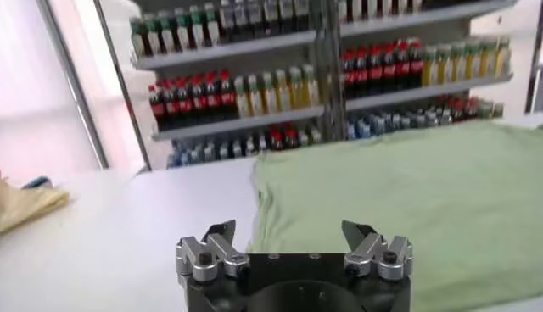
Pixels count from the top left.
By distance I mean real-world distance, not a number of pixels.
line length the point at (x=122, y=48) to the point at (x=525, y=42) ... 2.04 m
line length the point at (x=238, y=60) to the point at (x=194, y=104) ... 0.30 m
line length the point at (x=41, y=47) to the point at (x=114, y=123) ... 0.64 m
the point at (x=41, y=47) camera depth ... 1.81 m
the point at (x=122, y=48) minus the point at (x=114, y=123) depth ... -0.84 m
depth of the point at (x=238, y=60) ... 1.28 m
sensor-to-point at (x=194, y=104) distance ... 1.19 m
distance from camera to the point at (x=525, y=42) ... 1.44 m
